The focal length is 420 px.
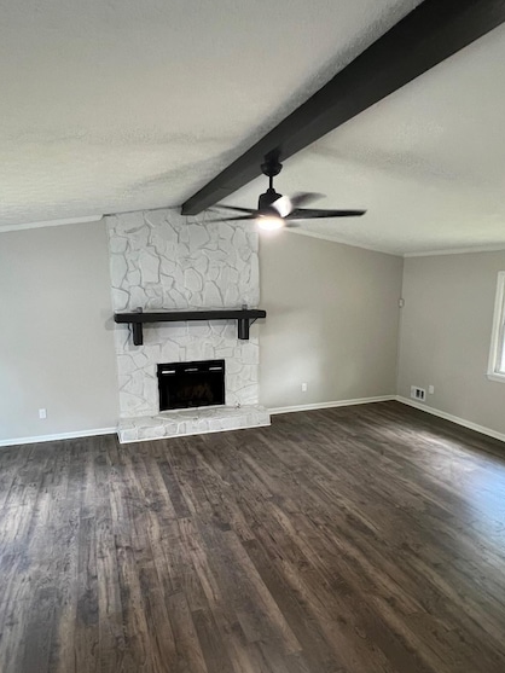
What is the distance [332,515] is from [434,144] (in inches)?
112

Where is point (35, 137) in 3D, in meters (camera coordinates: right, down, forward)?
(-1.11, -1.00, 2.13)

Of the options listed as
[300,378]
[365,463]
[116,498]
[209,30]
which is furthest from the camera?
[300,378]

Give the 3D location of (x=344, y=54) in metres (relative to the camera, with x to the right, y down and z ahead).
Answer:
(0.38, -1.17, 1.85)

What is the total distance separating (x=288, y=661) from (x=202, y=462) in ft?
8.45

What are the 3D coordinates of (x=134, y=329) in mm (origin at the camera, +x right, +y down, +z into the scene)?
(-1506, -71, 5243)

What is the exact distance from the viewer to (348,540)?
316cm

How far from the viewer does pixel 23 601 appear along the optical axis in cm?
247

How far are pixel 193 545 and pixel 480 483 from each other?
2.84m

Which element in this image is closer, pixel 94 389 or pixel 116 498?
pixel 116 498

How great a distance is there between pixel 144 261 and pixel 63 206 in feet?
4.49

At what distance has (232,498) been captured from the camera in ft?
12.3

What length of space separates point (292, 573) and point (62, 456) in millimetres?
3153

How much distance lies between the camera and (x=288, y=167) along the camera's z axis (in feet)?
11.5

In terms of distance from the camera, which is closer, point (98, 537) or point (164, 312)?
point (98, 537)

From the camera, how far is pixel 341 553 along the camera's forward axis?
300 cm

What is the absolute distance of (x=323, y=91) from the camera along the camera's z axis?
2.13 metres

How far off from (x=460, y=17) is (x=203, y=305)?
4.54 meters

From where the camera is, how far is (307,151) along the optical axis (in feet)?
10.2

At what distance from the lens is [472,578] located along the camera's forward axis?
2.77 m

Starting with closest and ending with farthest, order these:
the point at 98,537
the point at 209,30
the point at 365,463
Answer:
1. the point at 209,30
2. the point at 98,537
3. the point at 365,463

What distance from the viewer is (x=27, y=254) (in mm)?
4889

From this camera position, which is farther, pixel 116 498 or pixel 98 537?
pixel 116 498
